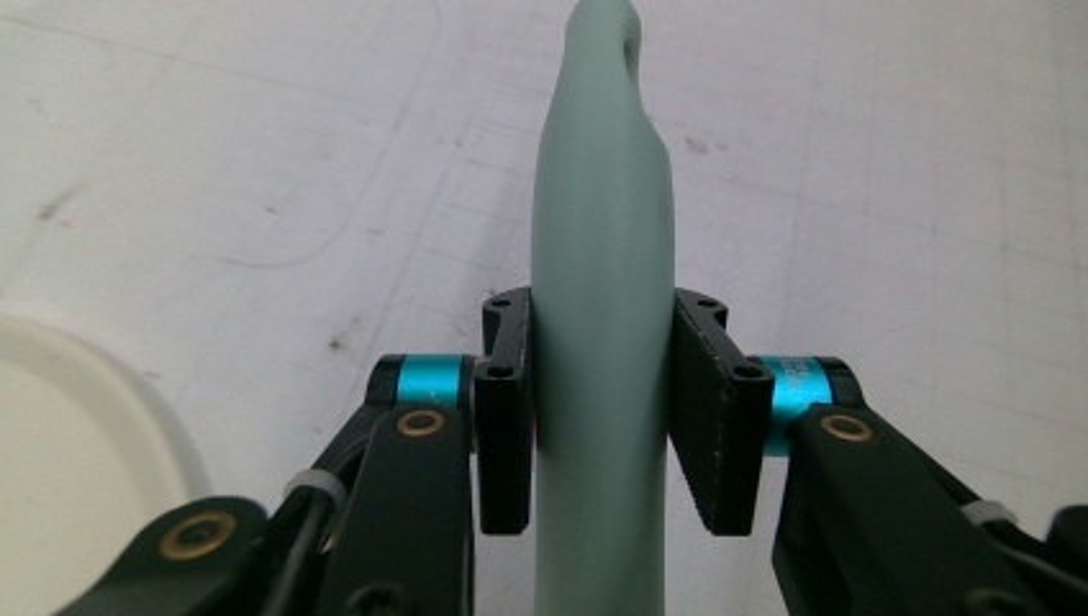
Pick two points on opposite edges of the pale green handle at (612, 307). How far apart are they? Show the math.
Physical size ≈ 2.0 cm
Edge pixels: (535, 307), (671, 307)
Size in the image = 671 - 535 = 136 px
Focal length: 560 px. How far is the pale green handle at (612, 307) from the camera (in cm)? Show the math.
Depth = focal length · physical size / size in the image = 560 · 2.0 / 136 = 8.2 cm
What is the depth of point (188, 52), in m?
0.225
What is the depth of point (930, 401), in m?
0.174
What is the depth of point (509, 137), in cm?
21.1
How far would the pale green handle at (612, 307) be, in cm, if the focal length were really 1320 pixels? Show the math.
Depth = focal length · physical size / size in the image = 1320 · 2.0 / 136 = 19.4 cm
